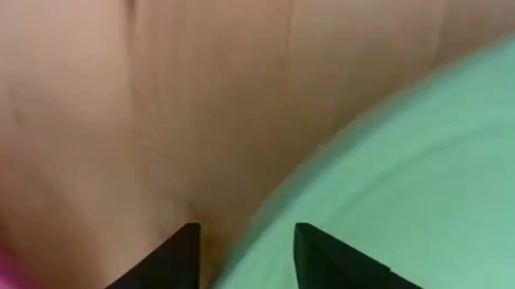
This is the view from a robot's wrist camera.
Input: Give the sideways, vertical and forward/back distances from the fingertips to the large light green plate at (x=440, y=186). Measure in inches.
Output: 2.4 inches to the right, 0.4 inches up, 0.5 inches forward
